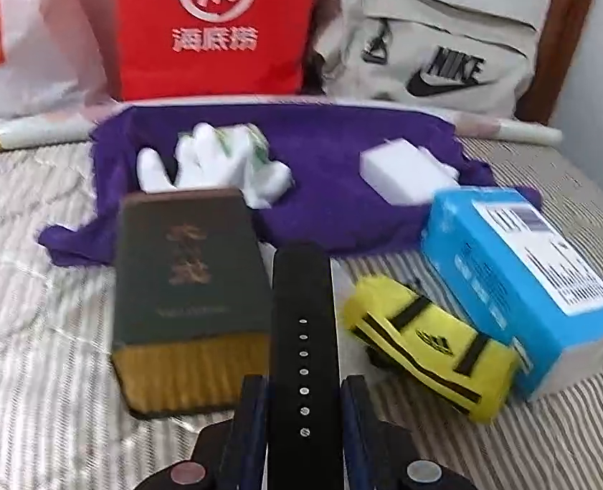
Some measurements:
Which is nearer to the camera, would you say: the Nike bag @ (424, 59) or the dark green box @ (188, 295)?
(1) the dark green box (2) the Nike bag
(1) the dark green box
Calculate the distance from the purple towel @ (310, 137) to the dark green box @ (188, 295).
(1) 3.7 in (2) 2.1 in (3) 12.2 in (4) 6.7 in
(3) 12.2 in
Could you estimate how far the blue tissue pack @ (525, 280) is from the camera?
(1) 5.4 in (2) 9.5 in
(2) 9.5 in
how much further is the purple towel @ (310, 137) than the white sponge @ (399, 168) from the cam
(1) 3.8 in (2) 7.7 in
(1) 3.8 in
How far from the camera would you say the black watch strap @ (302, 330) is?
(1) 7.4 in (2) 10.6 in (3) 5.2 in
(3) 5.2 in
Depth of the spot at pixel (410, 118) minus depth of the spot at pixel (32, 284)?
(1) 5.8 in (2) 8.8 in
(2) 8.8 in
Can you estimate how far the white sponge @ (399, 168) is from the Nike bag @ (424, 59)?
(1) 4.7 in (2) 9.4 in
(2) 9.4 in
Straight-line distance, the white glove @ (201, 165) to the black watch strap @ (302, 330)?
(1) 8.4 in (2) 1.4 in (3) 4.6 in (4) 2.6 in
(1) 8.4 in
